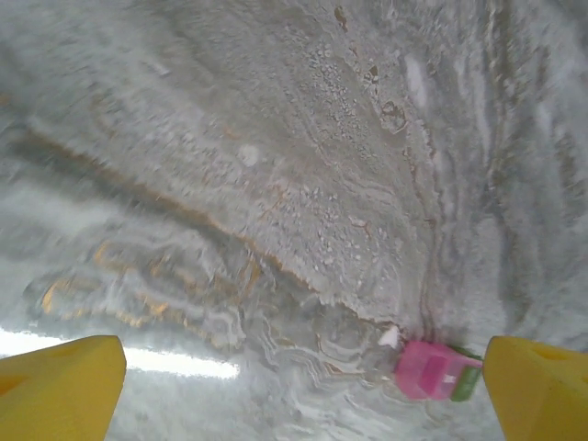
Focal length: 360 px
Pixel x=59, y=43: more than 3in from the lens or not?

yep

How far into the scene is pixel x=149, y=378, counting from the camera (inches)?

roughly 7.0in

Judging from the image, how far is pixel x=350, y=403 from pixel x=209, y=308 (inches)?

roughly 5.9in

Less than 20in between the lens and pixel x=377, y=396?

yep

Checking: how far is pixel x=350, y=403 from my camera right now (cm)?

roughly 26.8cm

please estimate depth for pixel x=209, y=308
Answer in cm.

roughly 18.5cm

